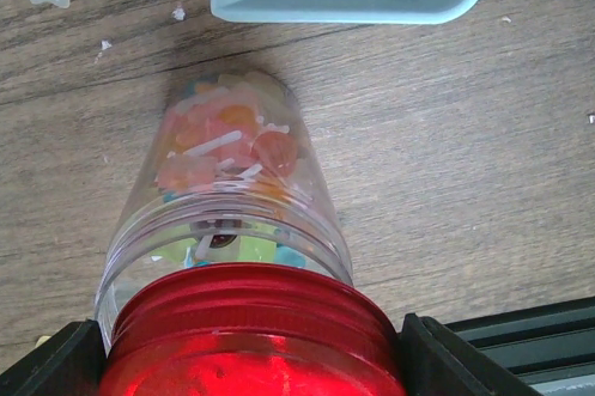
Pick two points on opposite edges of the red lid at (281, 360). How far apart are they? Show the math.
Physical size ≈ 5.1 cm
Opposite edges: (108, 360), (395, 360)
Size in the image = 395 − 108 = 287 px
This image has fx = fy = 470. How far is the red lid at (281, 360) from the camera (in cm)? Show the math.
Depth = focal length × physical size / size in the image = 470 × 5.1 / 287 = 8.4 cm
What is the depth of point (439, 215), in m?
0.235
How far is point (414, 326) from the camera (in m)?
0.090
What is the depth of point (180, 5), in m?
0.187
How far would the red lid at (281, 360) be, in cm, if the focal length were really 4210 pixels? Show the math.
Depth = focal length × physical size / size in the image = 4210 × 5.1 / 287 = 74.8 cm
